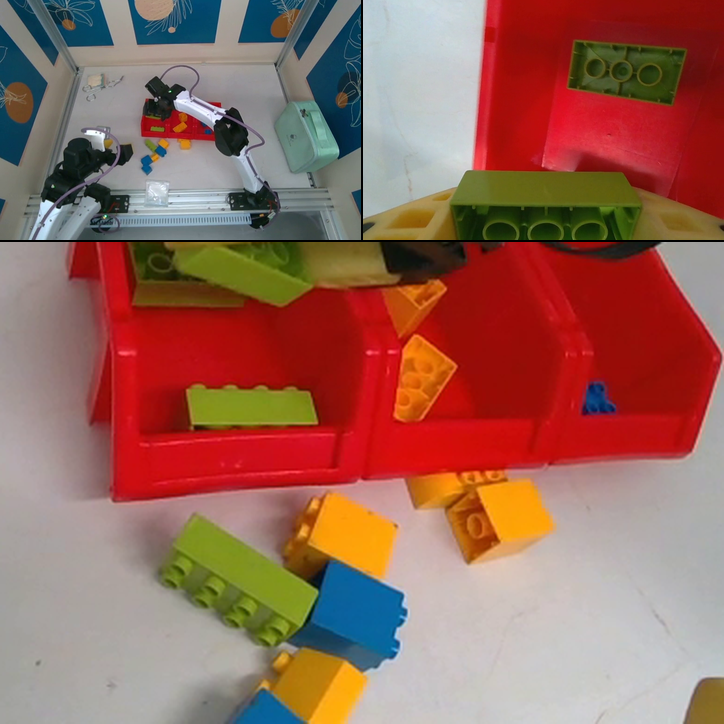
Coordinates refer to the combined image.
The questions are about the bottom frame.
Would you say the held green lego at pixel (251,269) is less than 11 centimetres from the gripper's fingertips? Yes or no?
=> no
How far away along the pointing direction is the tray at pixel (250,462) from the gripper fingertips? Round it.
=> The tray at pixel (250,462): 0.22 metres.
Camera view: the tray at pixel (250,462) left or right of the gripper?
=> The tray at pixel (250,462)? left.
